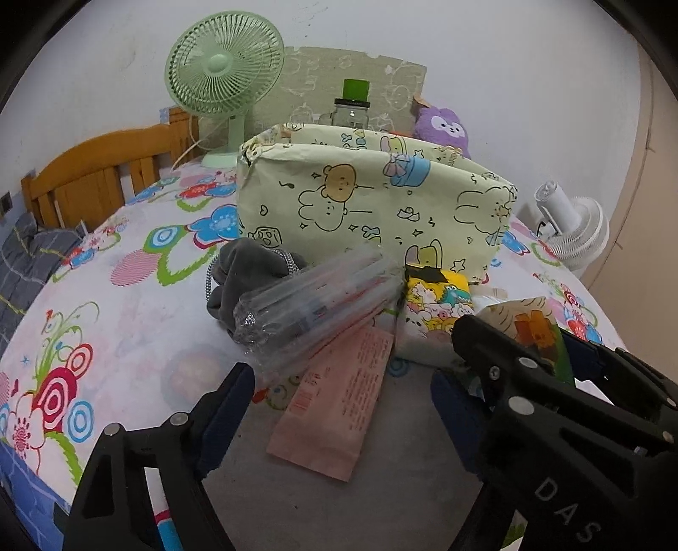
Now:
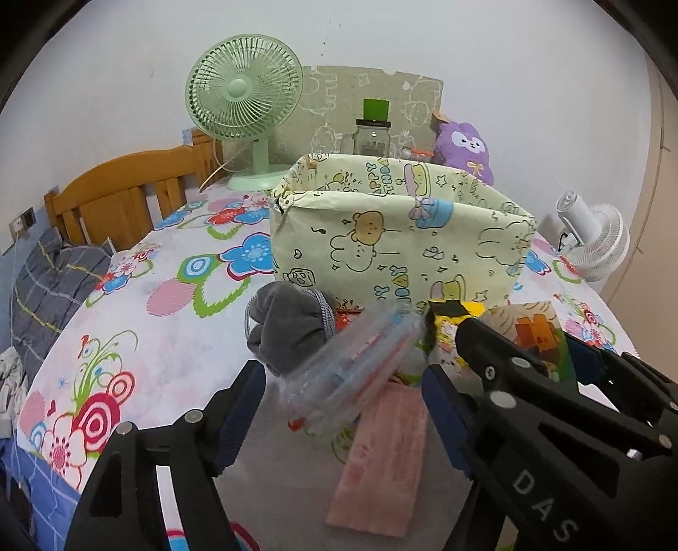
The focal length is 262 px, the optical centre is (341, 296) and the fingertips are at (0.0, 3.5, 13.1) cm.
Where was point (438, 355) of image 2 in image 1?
[405, 313]
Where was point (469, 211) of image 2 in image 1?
[447, 171]
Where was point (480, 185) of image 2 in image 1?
[458, 158]
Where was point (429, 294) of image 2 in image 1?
[403, 259]
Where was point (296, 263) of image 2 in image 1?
[262, 221]
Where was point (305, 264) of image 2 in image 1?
[271, 222]
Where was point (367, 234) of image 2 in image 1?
[338, 190]
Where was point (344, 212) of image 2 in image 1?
[314, 164]
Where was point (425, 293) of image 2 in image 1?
[400, 257]
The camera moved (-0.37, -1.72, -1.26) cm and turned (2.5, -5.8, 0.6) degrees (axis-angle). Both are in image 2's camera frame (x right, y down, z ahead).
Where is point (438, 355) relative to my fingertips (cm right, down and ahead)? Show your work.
In image 1: (405, 313)
Lens distortion: too large to triangulate
Depth ≈ 15.3 cm
Right of the camera ≈ 6.0 cm
Down from the camera ≈ 3.7 cm
From the fingertips = (right, down, depth) − fingertips = (6.0, 3.7, 15.3) − (0.0, 3.5, 13.1) = (6.0, 0.2, 2.2) cm
Between the fingers? no
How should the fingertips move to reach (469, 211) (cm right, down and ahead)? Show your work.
In image 1: (447, 171)
Lens distortion: too large to triangulate
Depth ≈ 14.6 cm
Right of the camera ≈ 8.1 cm
Down from the camera ≈ -5.4 cm
From the fingertips = (right, down, depth) − fingertips = (8.1, -5.4, 14.6) − (0.0, 3.5, 13.1) = (8.1, -8.9, 1.5) cm
Between the fingers? no
